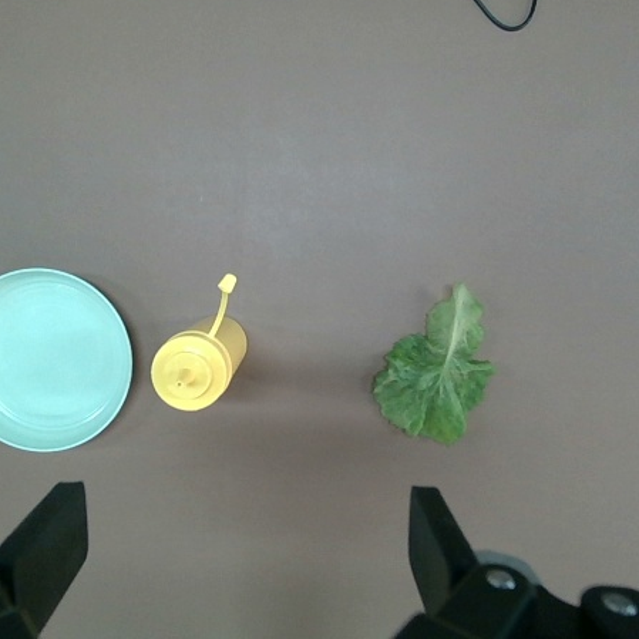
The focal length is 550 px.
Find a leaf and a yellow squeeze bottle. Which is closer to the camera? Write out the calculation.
Leaf: pixel (430, 383), depth ~ 58.7 cm
Yellow squeeze bottle: pixel (195, 365), depth ~ 43.2 cm
Comparison: 43.2 < 58.7
Answer: yellow squeeze bottle
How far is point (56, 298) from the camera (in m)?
0.594
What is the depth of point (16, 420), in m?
0.603
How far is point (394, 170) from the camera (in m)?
0.588
